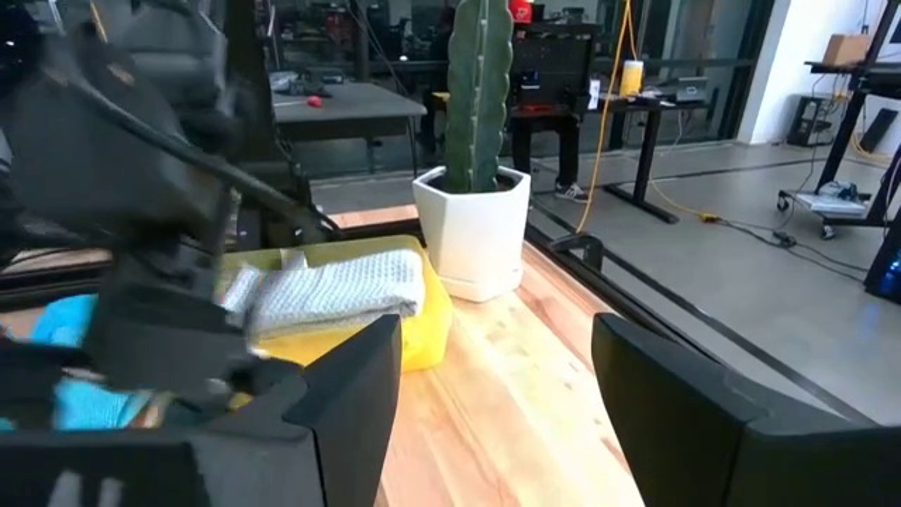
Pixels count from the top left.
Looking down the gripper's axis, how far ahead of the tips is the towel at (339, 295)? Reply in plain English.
Ignoring sideways offset, the towel at (339, 295) is ahead of the fingertips along the gripper's axis by 29 cm.
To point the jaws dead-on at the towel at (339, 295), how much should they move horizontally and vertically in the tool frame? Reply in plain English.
The sideways and vertical offset from the gripper's axis to the towel at (339, 295) is 12 cm left and 13 cm down.
